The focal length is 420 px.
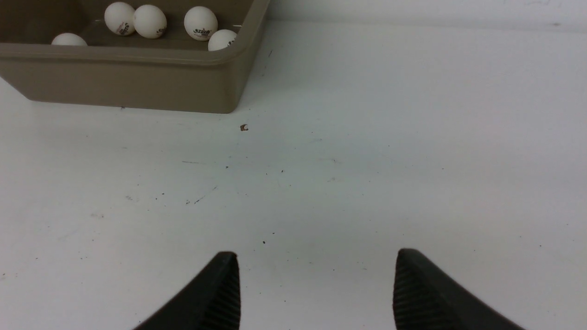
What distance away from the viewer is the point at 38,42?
0.499 meters

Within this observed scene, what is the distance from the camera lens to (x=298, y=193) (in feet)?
1.215

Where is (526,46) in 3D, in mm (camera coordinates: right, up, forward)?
(270, 138, 487)

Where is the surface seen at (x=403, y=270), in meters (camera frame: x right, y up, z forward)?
(0.027, -0.026, 0.104)

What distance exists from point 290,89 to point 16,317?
321mm

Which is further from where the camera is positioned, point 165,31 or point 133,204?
point 165,31

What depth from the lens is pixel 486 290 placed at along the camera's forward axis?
11.81 inches

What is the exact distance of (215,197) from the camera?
0.374 meters

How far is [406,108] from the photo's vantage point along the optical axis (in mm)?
432

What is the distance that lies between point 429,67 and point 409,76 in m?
0.028

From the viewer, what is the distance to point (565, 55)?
0.471m

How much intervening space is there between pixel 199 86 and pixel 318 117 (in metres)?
0.122

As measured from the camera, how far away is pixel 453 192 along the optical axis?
0.358 metres

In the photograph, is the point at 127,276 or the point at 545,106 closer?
the point at 127,276

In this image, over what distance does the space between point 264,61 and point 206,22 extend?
0.085m

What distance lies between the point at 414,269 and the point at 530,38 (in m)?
0.501

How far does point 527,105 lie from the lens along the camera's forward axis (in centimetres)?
42.1

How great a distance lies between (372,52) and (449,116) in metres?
0.133

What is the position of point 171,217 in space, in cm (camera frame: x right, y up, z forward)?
(-10.5, -4.5, 36.3)

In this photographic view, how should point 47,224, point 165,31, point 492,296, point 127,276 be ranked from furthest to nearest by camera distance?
point 165,31, point 47,224, point 127,276, point 492,296

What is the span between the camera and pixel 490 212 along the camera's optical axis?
343 millimetres

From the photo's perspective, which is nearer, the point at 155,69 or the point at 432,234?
the point at 432,234

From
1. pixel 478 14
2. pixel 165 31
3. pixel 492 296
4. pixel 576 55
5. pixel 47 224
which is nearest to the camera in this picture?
pixel 492 296
